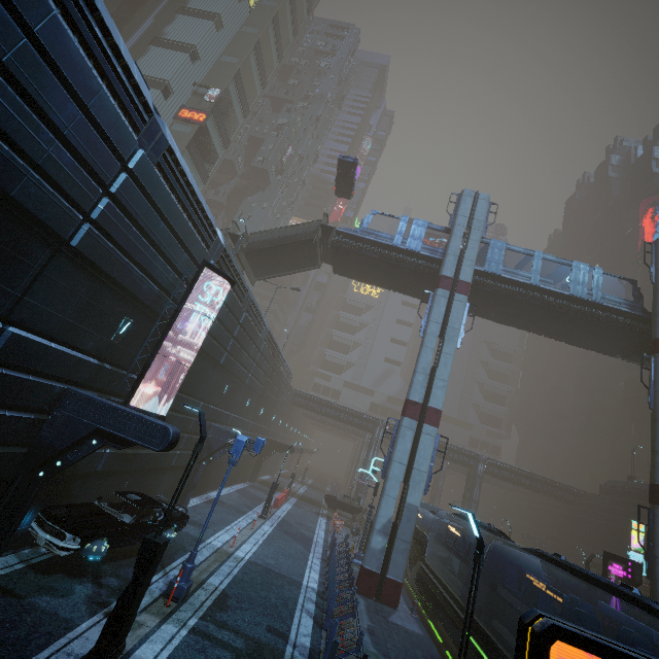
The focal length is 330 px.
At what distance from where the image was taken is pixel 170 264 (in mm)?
12617

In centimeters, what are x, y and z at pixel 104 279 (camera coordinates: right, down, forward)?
(-690, -153, 1010)

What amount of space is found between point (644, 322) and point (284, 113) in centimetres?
5774

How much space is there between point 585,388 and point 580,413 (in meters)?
4.97

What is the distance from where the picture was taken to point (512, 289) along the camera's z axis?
939 inches

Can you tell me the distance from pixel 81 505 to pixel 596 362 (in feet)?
264

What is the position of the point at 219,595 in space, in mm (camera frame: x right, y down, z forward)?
(-3900, 9467, 11719)

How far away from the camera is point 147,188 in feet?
34.0

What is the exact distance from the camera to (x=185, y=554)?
1386 centimetres

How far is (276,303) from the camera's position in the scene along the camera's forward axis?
3056 inches

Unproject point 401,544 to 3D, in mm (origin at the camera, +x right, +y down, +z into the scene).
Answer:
(3730, 11189, 17172)

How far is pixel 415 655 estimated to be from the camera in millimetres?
12648

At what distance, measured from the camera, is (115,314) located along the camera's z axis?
11.0 m

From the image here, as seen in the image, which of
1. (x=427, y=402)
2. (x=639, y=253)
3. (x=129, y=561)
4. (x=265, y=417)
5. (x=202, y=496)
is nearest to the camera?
(x=129, y=561)

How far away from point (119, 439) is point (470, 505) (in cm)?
4400

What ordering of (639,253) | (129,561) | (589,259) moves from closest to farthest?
(129,561), (639,253), (589,259)

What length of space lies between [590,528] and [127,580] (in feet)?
163

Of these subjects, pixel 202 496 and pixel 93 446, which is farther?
pixel 202 496

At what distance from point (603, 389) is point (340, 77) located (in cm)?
7941

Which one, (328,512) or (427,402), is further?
(328,512)

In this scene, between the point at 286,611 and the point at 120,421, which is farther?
the point at 286,611

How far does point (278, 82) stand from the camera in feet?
209

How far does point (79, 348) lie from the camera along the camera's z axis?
10273mm
